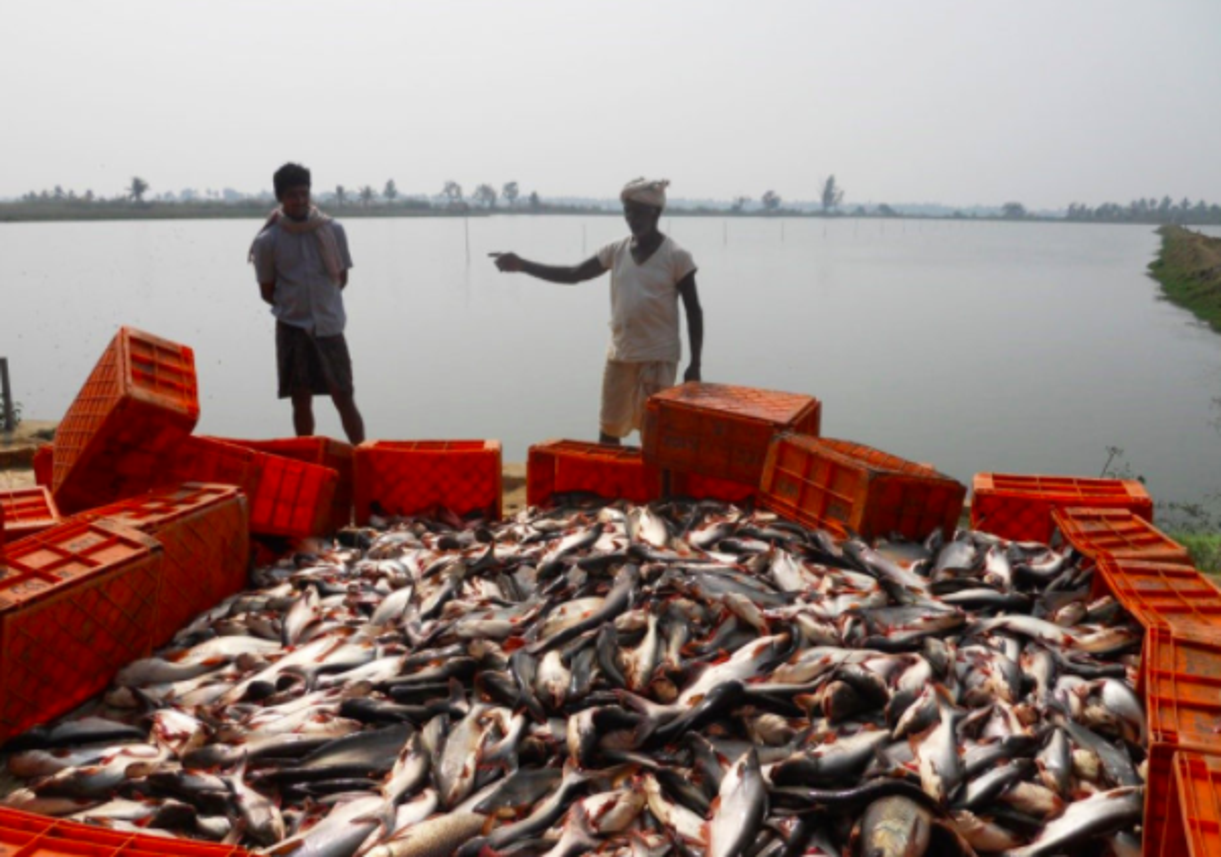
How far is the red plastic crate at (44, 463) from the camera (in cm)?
642.2
